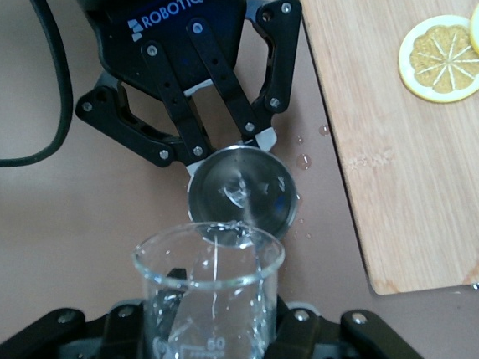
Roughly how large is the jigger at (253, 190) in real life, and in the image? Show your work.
True size: about 5.1 cm
Opposite edges: (191, 177), (297, 199)
Apparent size = sqrt((297 - 191)^2 + (199 - 177)^2) = 108 px
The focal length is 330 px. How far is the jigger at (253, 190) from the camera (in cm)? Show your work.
Distance from the camera = focal length * true size / apparent size = 330 * 5.1 / 108 = 15.6 cm
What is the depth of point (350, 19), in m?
0.237
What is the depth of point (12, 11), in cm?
35.2
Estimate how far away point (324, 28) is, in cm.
24.1
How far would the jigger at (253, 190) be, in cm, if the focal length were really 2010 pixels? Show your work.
Distance from the camera = focal length * true size / apparent size = 2010 * 5.1 / 108 = 94.9 cm
